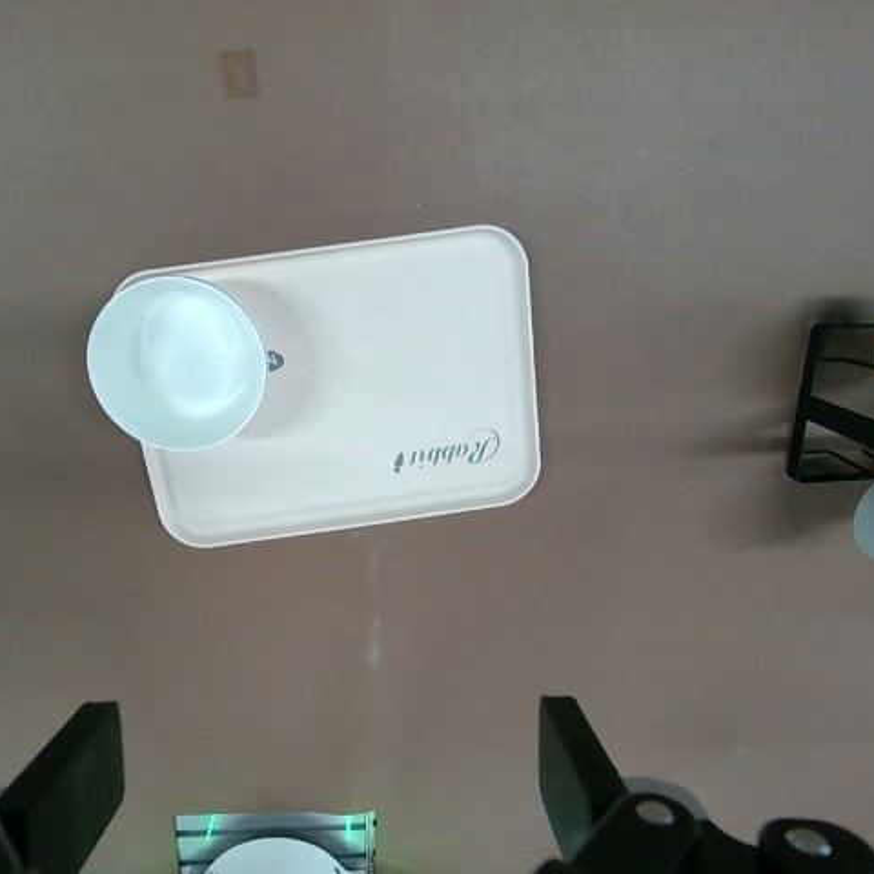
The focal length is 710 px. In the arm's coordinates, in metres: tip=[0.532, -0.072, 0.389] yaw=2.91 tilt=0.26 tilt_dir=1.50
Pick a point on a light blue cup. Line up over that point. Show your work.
Light blue cup: at (177, 359)
Spot straight below the gripper: (342, 353)
Gap right in the picture ≈ -0.119 m
Gap up in the picture ≈ 0.003 m
Picture right, in the arm's axes = (cos(yaw), sin(yaw)) = (cos(2.91), sin(2.91)) = (-0.973, 0.230)
Picture up, in the arm's axes = (-sin(yaw), cos(yaw)) = (-0.230, -0.973)
Move = gap right · picture right + gap up · picture up = -0.119 · (-0.973, 0.230) + 0.003 · (-0.230, -0.973) = (0.115, -0.030) m
New position = tip + move = (0.532, -0.072) + (0.115, -0.030) = (0.647, -0.102) m
Length of the move = √(0.115² + (-0.030)²) = 0.119 m
Already lined up (within 0.02 m)? 0.119 ≥ 0.02, so no
